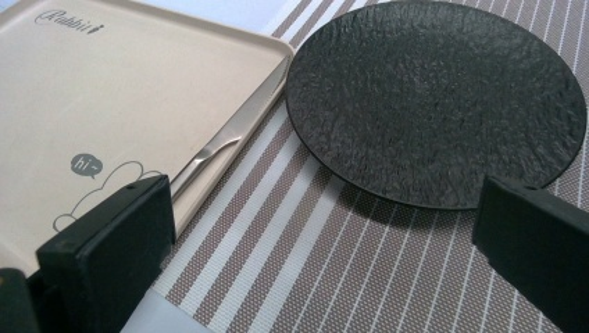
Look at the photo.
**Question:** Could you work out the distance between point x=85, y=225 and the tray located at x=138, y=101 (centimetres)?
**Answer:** Somewhere around 24.8 centimeters.

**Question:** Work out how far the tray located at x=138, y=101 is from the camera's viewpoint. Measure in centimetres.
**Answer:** About 27.6 centimeters from the camera.

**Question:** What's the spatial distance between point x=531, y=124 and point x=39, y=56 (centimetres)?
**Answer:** About 46.6 centimeters apart.

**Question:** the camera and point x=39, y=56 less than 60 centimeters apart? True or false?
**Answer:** True

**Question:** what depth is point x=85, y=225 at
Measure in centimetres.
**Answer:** I'd estimate 6.2 centimeters.

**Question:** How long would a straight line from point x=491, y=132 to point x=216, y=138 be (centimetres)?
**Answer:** Around 20.5 centimeters.

